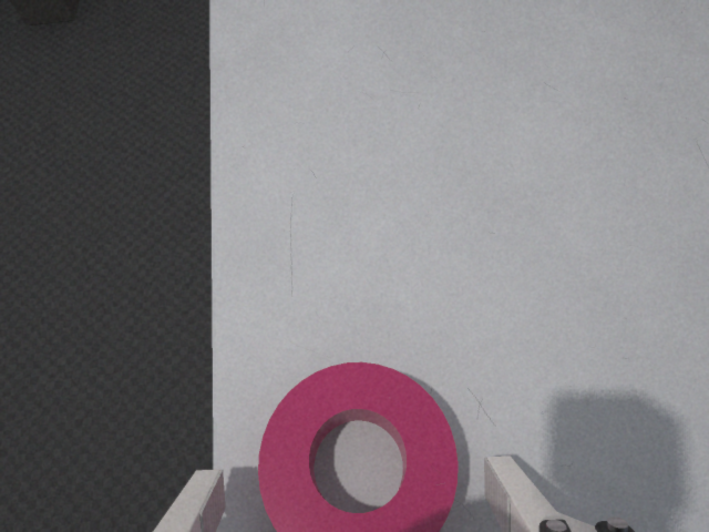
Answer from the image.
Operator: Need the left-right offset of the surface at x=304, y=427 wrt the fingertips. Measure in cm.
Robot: 1.7 cm to the left.
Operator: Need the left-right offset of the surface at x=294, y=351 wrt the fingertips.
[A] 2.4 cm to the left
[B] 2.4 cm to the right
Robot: A
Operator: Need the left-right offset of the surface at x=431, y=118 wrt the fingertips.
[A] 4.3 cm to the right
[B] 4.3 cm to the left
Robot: A
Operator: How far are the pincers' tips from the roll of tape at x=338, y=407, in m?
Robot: 0.024 m.
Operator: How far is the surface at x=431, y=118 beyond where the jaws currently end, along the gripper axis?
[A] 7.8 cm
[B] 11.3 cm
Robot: B
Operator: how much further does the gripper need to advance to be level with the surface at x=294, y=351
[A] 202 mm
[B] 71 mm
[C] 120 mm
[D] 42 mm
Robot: D
